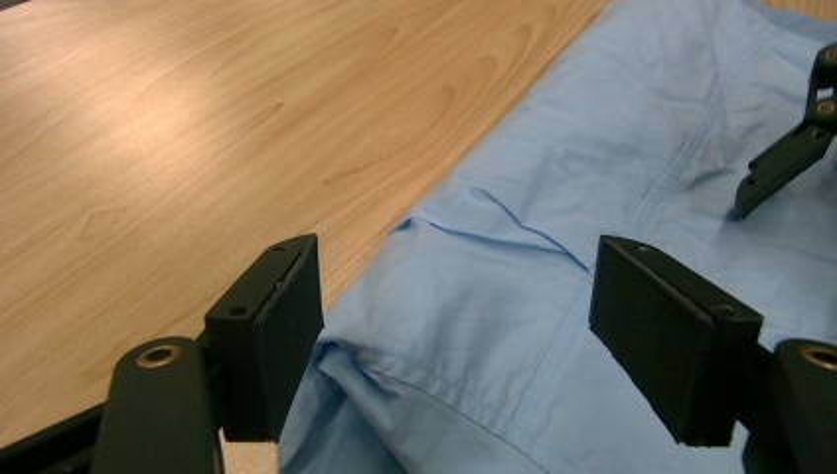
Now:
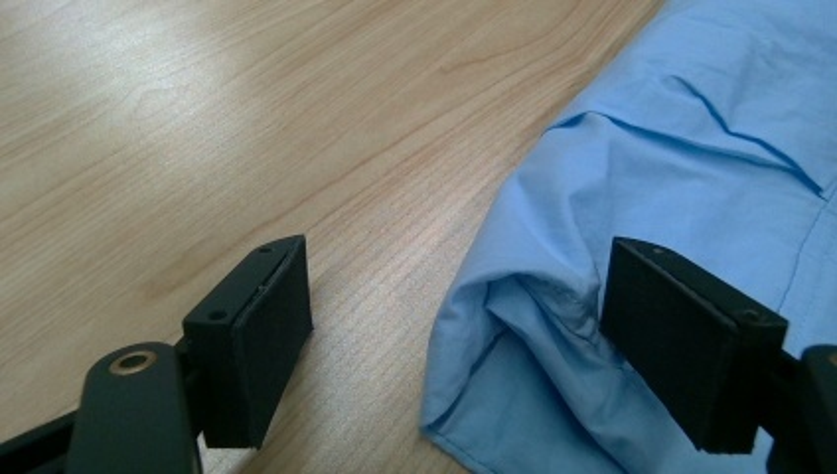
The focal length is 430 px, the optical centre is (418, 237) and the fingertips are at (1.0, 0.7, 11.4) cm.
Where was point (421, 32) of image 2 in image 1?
[314, 148]
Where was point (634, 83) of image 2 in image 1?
[448, 196]
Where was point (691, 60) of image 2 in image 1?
[493, 174]
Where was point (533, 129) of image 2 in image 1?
[390, 228]
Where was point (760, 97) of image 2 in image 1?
[553, 195]
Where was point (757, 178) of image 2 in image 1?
[543, 260]
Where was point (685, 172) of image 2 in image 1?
[488, 260]
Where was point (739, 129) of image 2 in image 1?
[529, 224]
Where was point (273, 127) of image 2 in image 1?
[190, 239]
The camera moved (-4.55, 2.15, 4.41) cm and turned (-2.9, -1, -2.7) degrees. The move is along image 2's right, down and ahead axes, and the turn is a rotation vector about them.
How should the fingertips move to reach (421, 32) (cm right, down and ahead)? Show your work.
Match in image 1: (314, 148)
Lens distortion: small
Corrected for the turn = (314, 148) rotated by (2.9, 1, 2.7) degrees = (326, 121)
Parallax in x = 326 - 421 = -95 px
Pixels from centre = 326 - 418 = -92 px
Depth = (focal length * move right - pixels from centre * move ahead) / parallax = (430 * (-4.55) - (-92) * 4.41) / (-95) = (-1956.5 - (-405.72)) / (-95) = -1550.78 / (-95) = 16.3 cm
Right of the camera = (x - centre x) * depth / focal length = (421 - 418) * 16.3 / 430 = 0.1 cm
Down from the camera = (y - centre y) * depth / focal length = (32 - 237) * 16.3 / 430 = -7.8 cm
Offset = (right, down, depth) - fingertips = (0.1, -7.8, 16.3) - (1.0, 0.7, 11.4) = (-0.9, -8.5, 4.9) cm
Between the fingers? no
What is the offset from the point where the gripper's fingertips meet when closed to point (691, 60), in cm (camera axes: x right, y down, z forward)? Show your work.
Match in image 1: (493, 174)
Lens distortion: small
Corrected for the turn = (493, 174) rotated by (2.9, 1, 2.7) degrees = (505, 155)
Parallax in x = 505 - 691 = -186 px
Pixels from centre = 505 - 418 = 87 px
Depth = (focal length * move right - pixels from centre * move ahead) / parallax = (430 * (-4.55) - 87 * 4.41) / (-186) = (-1956.5 - 383.67) / (-186) = -2340.17 / (-186) = 12.6 cm
Right of the camera = (x - centre x) * depth / focal length = (691 - 418) * 12.6 / 430 = 8.0 cm
Down from the camera = (y - centre y) * depth / focal length = (60 - 237) * 12.6 / 430 = -5.2 cm
Offset = (right, down, depth) - fingertips = (8.0, -5.2, 12.6) - (1.0, 0.7, 11.4) = (7.0, -5.9, 1.2) cm
Between the fingers? no
